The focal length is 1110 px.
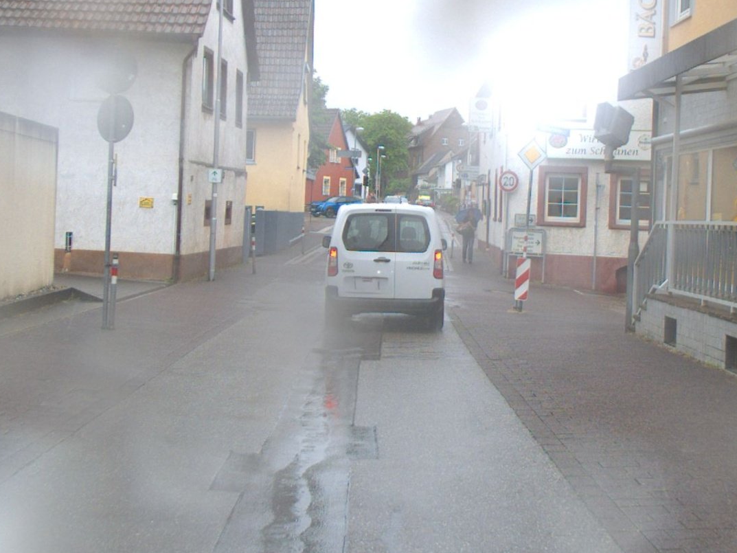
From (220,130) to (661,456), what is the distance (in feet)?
60.3

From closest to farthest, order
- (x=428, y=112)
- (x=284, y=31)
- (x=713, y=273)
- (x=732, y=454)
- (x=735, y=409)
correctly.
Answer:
1. (x=732, y=454)
2. (x=735, y=409)
3. (x=713, y=273)
4. (x=428, y=112)
5. (x=284, y=31)

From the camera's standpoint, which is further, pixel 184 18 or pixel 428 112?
pixel 184 18

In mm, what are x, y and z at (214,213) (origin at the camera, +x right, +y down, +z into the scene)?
(-3674, -1436, 26540)

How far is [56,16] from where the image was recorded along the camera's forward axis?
78.2 feet

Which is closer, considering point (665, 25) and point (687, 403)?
point (687, 403)

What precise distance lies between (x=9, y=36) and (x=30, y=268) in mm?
9210

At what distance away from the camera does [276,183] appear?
130 feet

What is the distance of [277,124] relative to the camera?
39556 millimetres

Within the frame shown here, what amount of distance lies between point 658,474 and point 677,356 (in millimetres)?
6116

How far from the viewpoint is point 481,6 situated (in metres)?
20.5

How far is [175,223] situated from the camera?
23.9m

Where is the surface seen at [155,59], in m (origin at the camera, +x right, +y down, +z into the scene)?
(-4.57, -4.44, 23.70)

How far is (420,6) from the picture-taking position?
67.7ft

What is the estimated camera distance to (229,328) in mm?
15779

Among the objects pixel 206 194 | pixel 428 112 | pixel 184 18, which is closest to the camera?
pixel 428 112

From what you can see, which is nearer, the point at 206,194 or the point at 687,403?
the point at 687,403

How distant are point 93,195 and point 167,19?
3.95 metres

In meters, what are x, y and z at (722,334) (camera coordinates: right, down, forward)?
(3.76, 0.59, 11.75)

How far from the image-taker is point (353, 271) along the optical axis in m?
15.8

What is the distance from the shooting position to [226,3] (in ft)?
80.0

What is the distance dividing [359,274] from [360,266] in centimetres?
11

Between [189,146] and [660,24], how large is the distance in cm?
1017
